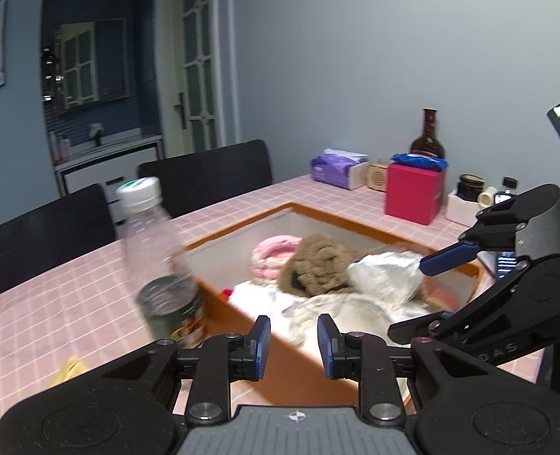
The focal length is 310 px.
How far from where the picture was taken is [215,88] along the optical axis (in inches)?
49.29

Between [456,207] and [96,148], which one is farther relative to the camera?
[96,148]

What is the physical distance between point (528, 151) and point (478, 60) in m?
0.230

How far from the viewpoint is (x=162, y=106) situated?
1.764m

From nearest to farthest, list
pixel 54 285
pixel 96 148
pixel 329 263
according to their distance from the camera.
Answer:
pixel 329 263 < pixel 54 285 < pixel 96 148

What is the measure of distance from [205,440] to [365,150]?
88.2cm

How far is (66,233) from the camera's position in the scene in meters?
0.581

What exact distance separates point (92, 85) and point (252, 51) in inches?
72.70

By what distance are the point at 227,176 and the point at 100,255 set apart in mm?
423

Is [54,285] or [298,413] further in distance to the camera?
[54,285]

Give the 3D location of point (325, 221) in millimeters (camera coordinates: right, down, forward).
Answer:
(63, -8, 416)

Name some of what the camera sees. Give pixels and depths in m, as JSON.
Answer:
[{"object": "crinkled white plastic bag", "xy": [385, 272], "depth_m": 0.265}, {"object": "brown plush", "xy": [320, 262], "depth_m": 0.351}, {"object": "plastic bottle", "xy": [158, 262], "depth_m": 0.225}, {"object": "orange-rimmed box", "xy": [356, 227], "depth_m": 0.382}]

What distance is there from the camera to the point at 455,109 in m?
0.597

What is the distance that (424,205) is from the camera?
601mm

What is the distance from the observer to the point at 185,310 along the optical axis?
246mm

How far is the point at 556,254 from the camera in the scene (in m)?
0.106

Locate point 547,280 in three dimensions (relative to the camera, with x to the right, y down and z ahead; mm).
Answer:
(125, 22, 101)

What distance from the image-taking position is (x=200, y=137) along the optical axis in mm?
1759
